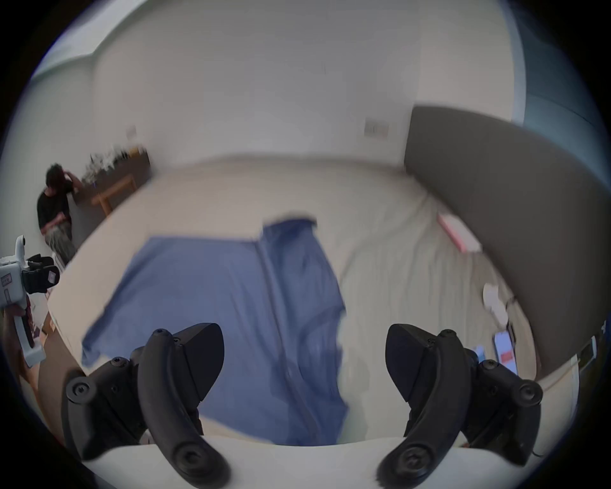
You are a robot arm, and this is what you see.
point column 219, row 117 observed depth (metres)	1.03
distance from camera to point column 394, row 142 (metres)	1.11
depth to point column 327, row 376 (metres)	0.26
